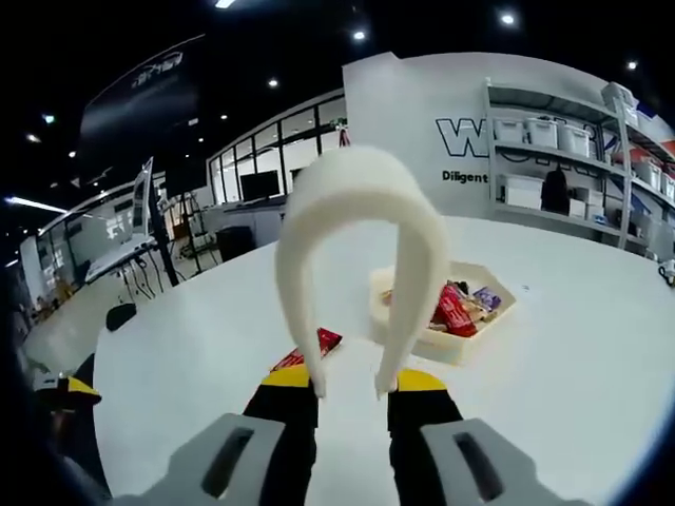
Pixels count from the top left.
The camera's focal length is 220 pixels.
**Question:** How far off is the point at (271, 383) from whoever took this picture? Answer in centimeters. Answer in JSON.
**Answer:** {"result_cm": 8.1}

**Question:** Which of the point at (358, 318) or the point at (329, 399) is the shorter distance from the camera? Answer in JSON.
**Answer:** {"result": "point at (329, 399)"}

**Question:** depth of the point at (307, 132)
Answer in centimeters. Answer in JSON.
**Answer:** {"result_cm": 332.1}

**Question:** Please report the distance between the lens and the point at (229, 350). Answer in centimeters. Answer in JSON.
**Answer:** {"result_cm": 24.6}

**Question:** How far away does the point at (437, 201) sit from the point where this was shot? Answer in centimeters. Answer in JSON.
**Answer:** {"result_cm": 227.1}

